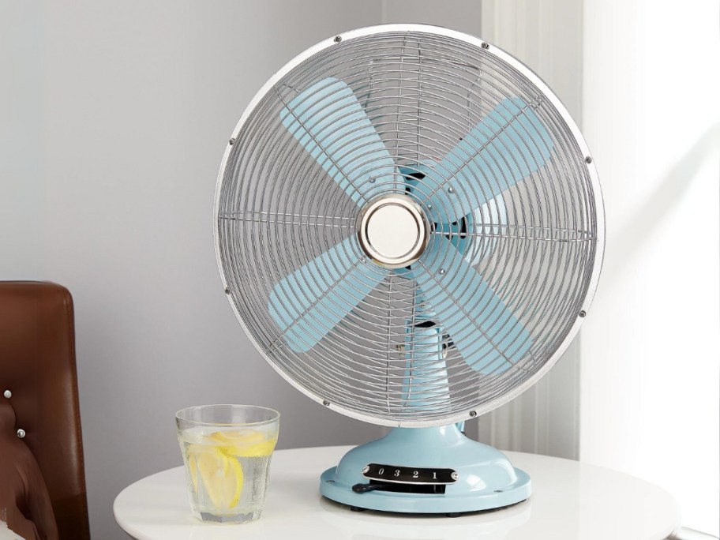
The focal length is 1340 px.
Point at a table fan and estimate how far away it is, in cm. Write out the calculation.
Position in the image: (408, 249)
Endpoints: (388, 24), (436, 510)
Apparent span = √((436 − 388)² + (510 − 24)²) = 488 px
True span ≈ 41.3 cm
Depth = focal length × true span ÷ apparent span = 1340 × 41.3 ÷ 488 = 113.4 cm
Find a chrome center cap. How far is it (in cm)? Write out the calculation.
Position in the image: (393, 230)
Endpoints: (378, 196), (408, 264)
Apparent span = √((408 − 378)² + (264 − 196)²) = 74 px
True span ≈ 6.0 cm
Depth = focal length × true span ÷ apparent span = 1340 × 6.0 ÷ 74 = 108.6 cm
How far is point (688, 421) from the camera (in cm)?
140.5
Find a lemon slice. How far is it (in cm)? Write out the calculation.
Position in the image: (216, 475)
Endpoints: (195, 445), (237, 503)
Apparent span = √((237 − 195)² + (503 − 445)²) = 72 px
True span ≈ 5.8 cm
Depth = focal length × true span ÷ apparent span = 1340 × 5.8 ÷ 72 = 107.9 cm
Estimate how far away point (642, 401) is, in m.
1.401
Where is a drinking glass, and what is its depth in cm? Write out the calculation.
Position in the image: (227, 459)
Endpoints: (226, 522), (227, 405)
Apparent span = √((227 − 226)² + (522 − 405)²) = 117 px
True span ≈ 9.5 cm
Depth = focal length × true span ÷ apparent span = 1340 × 9.5 ÷ 117 = 108.8 cm
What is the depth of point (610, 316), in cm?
139.5
